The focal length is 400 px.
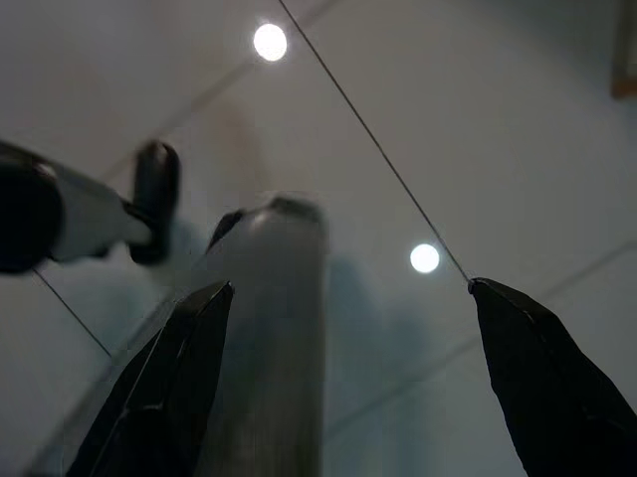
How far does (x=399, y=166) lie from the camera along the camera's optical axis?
649mm

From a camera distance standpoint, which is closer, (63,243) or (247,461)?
(247,461)

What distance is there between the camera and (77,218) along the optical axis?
1.281 ft

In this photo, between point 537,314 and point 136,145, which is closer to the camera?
point 537,314

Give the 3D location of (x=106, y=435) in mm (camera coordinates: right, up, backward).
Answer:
(-35, -34, -67)

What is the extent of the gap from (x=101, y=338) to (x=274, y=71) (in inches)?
20.49

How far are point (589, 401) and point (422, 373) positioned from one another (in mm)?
666

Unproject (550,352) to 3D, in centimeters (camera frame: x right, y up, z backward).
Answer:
(4.5, -2.3, -7.8)

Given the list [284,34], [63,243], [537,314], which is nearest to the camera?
[537,314]

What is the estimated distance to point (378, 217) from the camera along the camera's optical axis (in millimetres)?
655

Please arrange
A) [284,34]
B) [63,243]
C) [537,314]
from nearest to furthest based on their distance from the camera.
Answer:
[537,314] → [63,243] → [284,34]

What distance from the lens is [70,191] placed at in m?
0.376

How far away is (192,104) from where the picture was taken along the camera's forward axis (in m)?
0.627

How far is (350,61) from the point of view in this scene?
2.075ft

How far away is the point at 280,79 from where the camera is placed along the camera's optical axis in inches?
24.78

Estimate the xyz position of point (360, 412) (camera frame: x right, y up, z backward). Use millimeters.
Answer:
(72, -303, -675)

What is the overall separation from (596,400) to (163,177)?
0.641 m

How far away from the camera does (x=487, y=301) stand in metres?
0.106

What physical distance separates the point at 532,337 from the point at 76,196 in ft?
1.362

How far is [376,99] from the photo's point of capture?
2.094 ft

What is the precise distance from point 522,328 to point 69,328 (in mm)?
749

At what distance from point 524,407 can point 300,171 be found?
1.904 feet

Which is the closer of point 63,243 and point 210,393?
point 210,393
